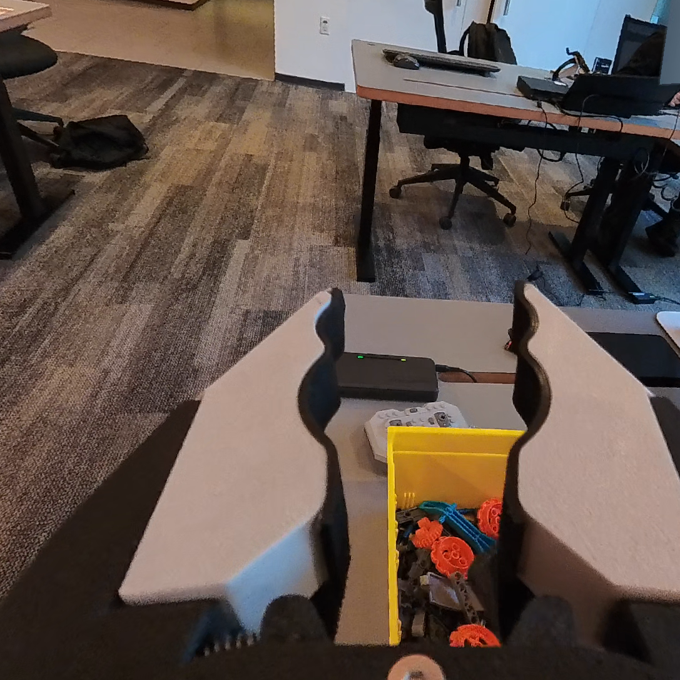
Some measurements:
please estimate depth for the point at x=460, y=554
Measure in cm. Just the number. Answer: 42
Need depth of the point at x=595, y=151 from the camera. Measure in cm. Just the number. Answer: 165
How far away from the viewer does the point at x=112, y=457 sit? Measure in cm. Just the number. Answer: 139
